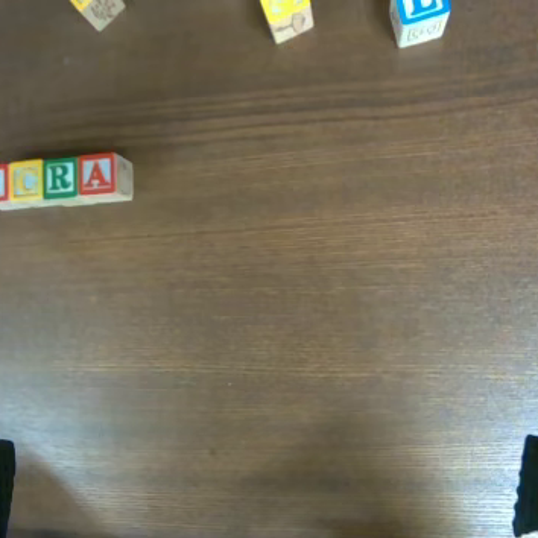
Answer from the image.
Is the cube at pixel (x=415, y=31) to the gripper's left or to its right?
right
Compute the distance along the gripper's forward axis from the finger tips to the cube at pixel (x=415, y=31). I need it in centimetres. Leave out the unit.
29.8
